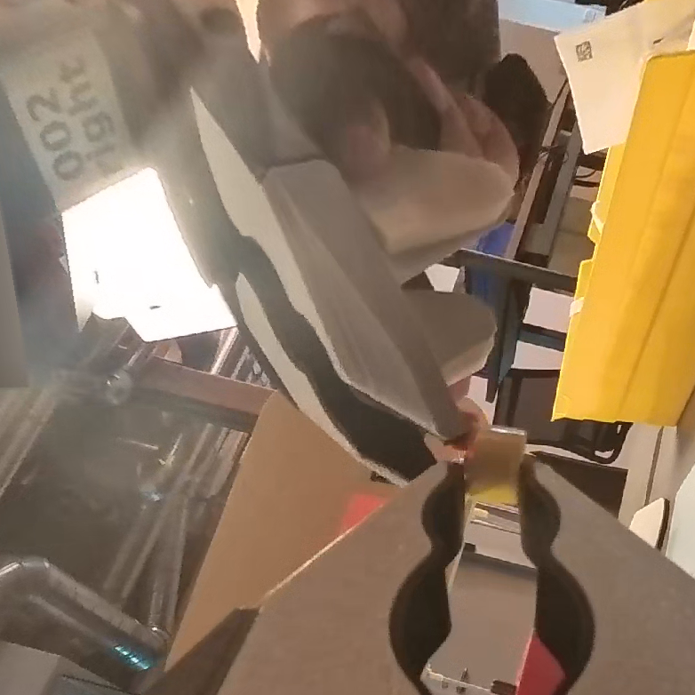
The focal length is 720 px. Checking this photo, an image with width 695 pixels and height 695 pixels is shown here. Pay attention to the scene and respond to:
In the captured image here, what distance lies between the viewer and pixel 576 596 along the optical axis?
8.8 cm

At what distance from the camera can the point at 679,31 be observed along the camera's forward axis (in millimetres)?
540

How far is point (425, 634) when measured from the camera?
9.2 centimetres

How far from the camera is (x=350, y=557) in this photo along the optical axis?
10.2cm

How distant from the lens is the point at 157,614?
3786mm

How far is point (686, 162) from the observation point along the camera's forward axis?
41.9cm

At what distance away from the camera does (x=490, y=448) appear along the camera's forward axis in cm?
13.8

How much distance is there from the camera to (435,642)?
10.0 cm
